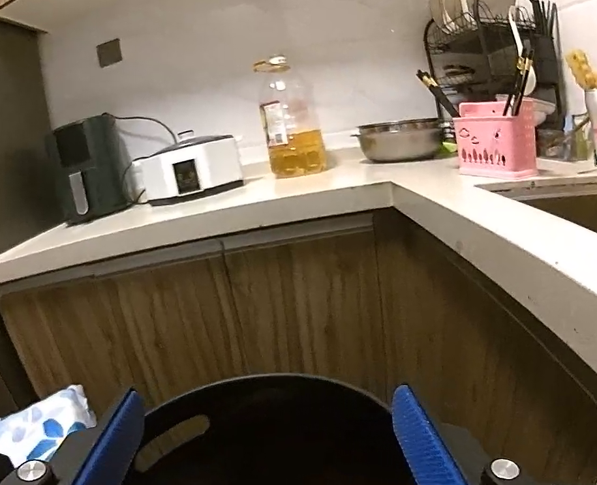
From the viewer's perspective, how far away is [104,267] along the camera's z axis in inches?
30.08

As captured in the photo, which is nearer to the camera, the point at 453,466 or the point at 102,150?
the point at 453,466

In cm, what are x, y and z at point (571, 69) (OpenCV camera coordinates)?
(61.0, -40.3, 66.8)

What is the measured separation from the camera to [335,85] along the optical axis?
1.217 meters

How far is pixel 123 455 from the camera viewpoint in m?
0.088

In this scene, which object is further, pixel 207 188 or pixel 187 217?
pixel 207 188

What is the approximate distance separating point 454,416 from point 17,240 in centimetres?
116.5

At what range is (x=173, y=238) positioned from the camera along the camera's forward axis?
0.742 metres

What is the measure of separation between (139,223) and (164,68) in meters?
0.696

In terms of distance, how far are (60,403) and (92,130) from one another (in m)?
0.854

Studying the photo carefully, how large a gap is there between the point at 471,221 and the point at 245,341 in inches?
22.49

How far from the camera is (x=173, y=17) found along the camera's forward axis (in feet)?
3.728

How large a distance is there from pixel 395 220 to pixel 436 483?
696 mm

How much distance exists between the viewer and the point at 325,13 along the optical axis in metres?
1.156

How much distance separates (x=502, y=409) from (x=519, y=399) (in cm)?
5.1

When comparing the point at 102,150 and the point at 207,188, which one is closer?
the point at 207,188

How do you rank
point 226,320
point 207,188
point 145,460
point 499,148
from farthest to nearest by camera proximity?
point 207,188
point 226,320
point 499,148
point 145,460

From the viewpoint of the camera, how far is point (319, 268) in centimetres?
78.0

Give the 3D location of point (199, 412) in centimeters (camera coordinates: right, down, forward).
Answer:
(-8.5, 14.6, 31.4)

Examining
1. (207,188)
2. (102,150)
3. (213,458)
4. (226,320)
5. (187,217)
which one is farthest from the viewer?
(102,150)

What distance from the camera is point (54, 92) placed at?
3.822ft

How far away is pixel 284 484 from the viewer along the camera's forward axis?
13.52 inches

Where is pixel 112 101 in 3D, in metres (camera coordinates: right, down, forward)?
(-0.617, -0.498, 1.189)
